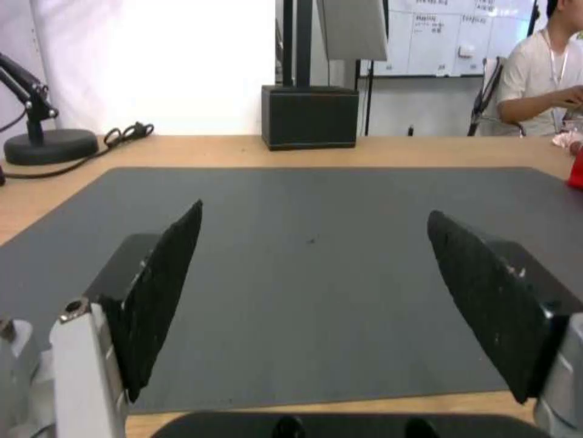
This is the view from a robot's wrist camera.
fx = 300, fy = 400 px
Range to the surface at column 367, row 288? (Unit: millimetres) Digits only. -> 270
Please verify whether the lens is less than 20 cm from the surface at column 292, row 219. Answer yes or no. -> No.
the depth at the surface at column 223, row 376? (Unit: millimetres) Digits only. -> 195
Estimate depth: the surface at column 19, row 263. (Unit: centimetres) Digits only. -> 28.4
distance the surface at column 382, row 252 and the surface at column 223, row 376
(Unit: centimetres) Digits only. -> 19.7
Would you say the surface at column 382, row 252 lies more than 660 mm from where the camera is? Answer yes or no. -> No.
